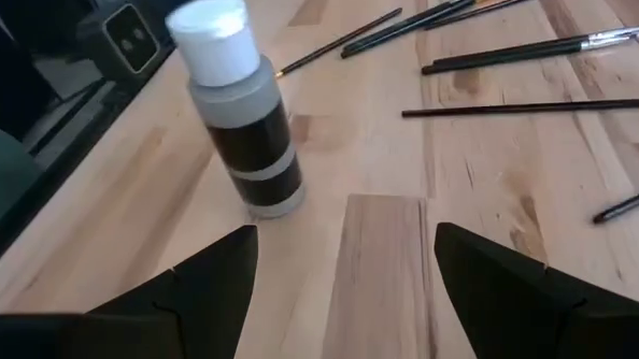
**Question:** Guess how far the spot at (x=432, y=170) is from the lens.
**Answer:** Approximately 18.7 centimeters.

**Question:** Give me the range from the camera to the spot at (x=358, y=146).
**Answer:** That's 20.7 centimeters.

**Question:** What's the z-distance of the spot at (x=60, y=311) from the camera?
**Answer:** Somewhere near 16.6 centimeters.

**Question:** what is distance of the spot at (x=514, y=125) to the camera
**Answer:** Approximately 20.1 centimeters.

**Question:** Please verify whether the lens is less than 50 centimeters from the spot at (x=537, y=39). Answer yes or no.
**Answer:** Yes

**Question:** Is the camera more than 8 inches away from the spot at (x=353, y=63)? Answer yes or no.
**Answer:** Yes

